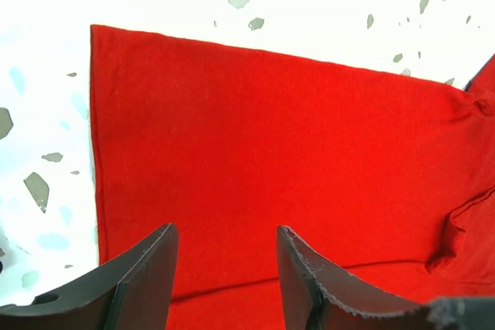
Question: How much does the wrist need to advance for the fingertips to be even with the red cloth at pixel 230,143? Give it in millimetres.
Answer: ~109 millimetres.

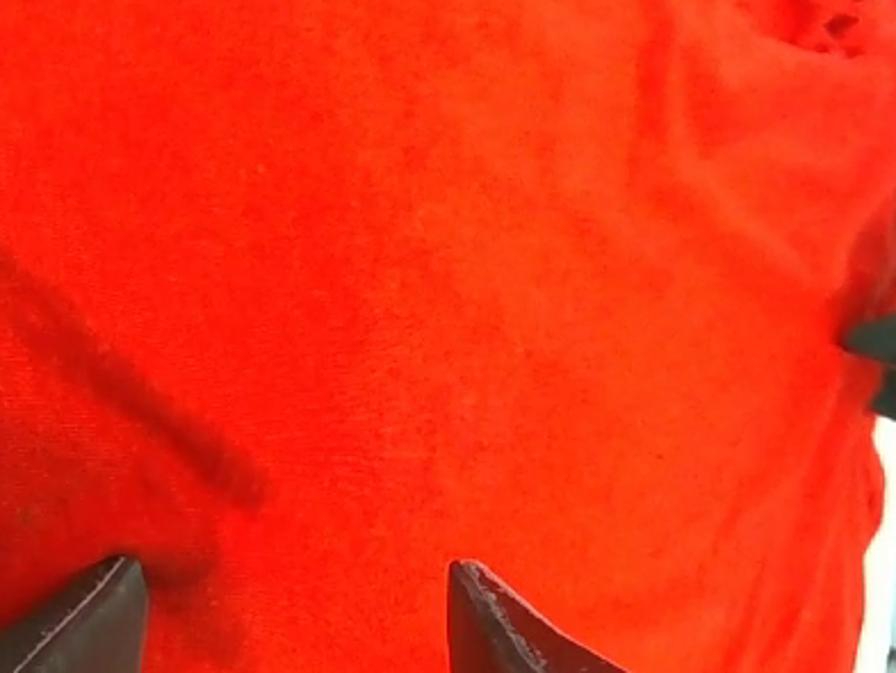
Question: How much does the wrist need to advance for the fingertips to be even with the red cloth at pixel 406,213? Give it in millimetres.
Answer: ~72 millimetres.

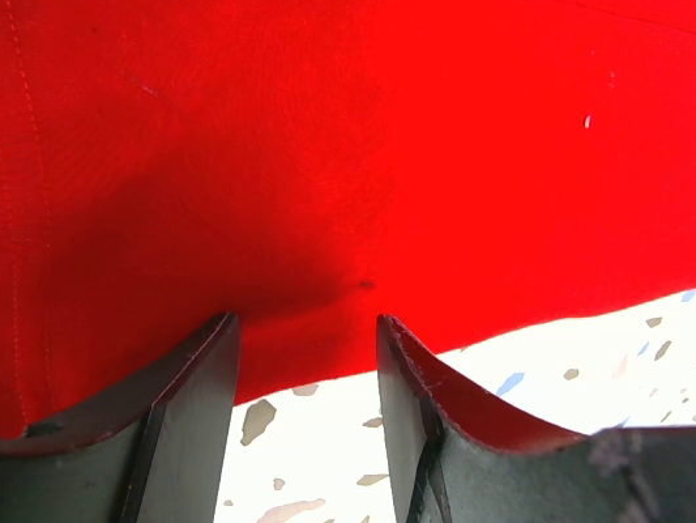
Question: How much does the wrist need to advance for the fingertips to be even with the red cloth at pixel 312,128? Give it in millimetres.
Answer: ~28 millimetres.

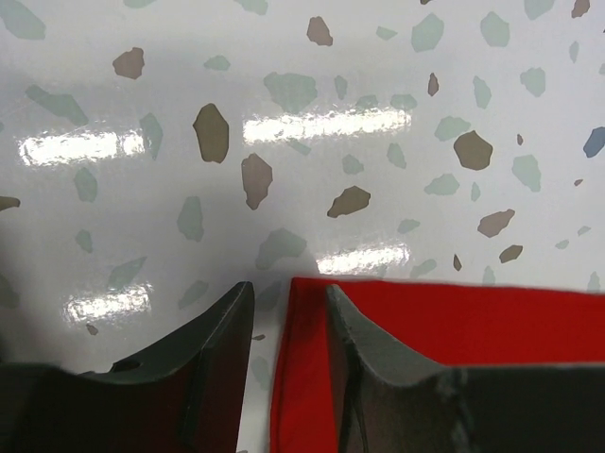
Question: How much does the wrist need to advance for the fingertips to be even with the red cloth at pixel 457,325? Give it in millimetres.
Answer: ~7 millimetres.

